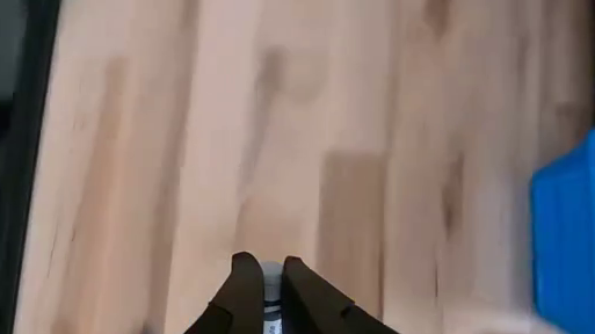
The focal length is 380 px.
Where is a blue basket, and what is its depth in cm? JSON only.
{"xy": [568, 183], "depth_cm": 19.0}
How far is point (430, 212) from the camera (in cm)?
23.1
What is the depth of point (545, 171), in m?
0.214
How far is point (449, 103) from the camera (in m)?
0.236
